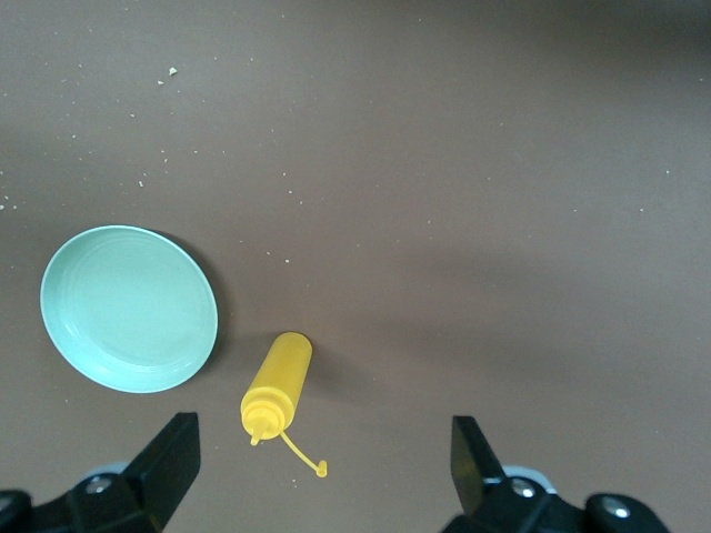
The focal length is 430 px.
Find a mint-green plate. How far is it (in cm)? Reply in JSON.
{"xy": [129, 310], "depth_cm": 49.7}
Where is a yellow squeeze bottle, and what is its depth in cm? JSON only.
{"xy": [270, 402], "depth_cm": 35.8}
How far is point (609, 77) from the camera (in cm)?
42.1
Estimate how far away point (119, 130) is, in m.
0.449
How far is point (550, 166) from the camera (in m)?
0.444
